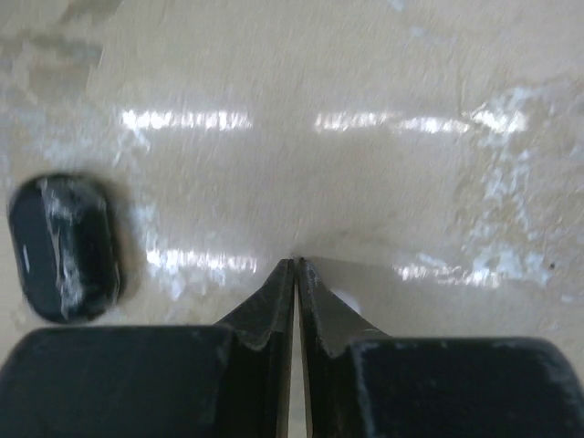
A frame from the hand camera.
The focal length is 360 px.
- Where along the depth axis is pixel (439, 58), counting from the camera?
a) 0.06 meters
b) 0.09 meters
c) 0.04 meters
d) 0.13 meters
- d
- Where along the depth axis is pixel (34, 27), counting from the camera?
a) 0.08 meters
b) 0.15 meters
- b
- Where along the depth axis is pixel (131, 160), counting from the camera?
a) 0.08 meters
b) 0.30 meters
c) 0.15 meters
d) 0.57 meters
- c
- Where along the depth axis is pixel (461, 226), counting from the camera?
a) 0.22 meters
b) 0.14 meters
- b
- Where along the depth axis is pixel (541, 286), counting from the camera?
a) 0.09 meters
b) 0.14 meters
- b
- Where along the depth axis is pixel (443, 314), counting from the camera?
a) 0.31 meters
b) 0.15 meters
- b
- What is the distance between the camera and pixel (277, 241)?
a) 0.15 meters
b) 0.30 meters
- a
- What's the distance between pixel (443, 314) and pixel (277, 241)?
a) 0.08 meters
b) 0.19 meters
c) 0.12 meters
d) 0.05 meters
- a
